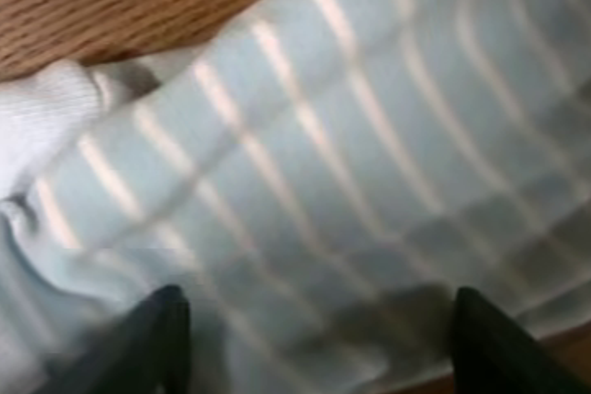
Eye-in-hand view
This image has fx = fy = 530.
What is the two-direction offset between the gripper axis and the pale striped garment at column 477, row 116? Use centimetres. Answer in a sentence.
The in-plane displacement from the gripper axis to the pale striped garment at column 477, row 116 amounts to 2.9 centimetres to the right and 3.0 centimetres up.
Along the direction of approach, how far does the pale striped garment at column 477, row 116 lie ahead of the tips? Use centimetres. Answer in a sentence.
The approach-axis offset between the TCP and the pale striped garment at column 477, row 116 is 1.9 centimetres.
